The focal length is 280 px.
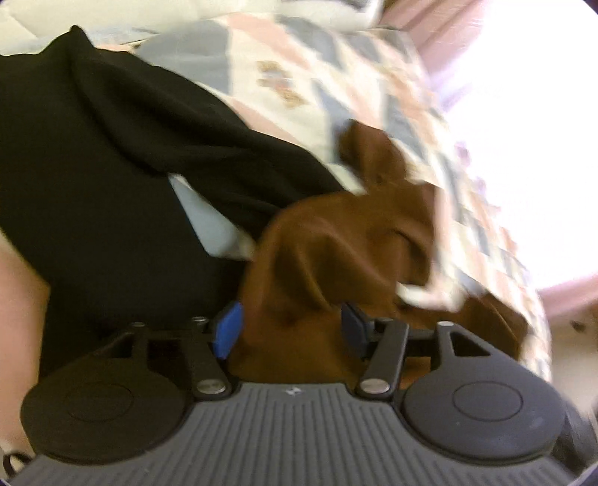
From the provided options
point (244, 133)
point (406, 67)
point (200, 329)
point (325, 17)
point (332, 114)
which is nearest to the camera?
point (200, 329)

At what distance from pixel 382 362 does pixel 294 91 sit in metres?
0.318

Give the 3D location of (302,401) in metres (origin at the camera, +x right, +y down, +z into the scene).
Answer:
(0.002, 0.037, 0.056)

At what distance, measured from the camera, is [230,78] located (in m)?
0.262

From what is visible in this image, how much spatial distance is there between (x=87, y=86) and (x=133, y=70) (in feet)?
0.141

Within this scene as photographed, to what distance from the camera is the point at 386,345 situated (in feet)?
0.264

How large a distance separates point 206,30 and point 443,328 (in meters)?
0.391

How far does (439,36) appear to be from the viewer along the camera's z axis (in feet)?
3.448

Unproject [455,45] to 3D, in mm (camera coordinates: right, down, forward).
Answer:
(865, -1051, 1033)

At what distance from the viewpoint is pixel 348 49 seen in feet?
1.537

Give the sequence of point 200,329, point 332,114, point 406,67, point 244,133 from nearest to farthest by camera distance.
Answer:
point 200,329
point 244,133
point 332,114
point 406,67

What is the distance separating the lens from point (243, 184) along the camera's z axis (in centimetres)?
21.9

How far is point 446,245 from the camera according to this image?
0.571m

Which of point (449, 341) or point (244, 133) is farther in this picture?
point (244, 133)

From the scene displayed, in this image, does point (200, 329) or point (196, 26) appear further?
point (196, 26)

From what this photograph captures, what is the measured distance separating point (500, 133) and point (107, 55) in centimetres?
173.3

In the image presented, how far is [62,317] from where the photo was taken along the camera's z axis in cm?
11.1

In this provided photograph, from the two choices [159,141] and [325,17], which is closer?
[159,141]

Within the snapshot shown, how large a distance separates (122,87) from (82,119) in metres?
0.040

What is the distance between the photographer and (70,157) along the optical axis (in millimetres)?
126

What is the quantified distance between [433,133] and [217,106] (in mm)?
612

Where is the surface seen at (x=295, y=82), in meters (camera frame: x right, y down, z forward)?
(0.001, -0.199, 0.312)

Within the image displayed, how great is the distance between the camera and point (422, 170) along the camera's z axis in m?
0.532
